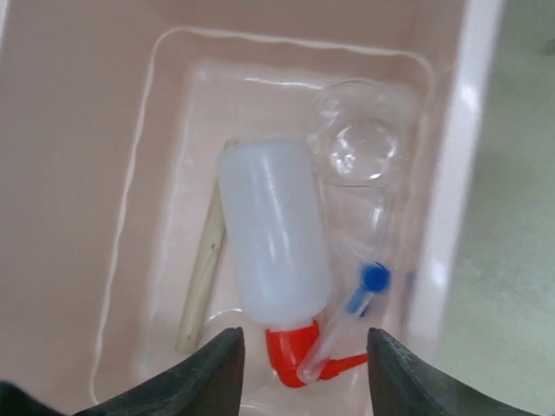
Q: The wooden stick left of the gripper?
A: yes
Q: my fingertips and the white squeeze bottle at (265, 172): how far apart?
A: about 13.8 cm
